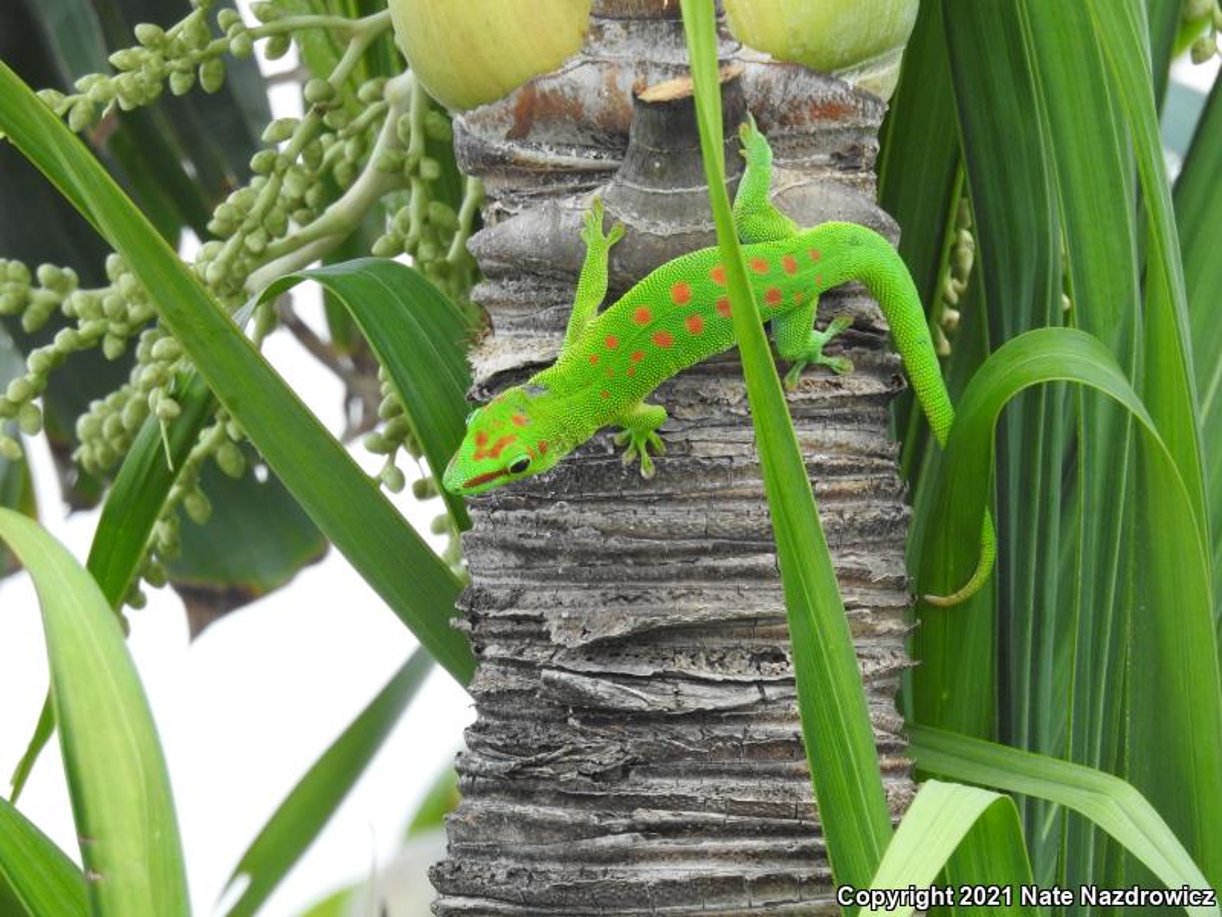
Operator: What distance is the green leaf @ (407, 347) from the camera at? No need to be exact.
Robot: Close to 68cm.
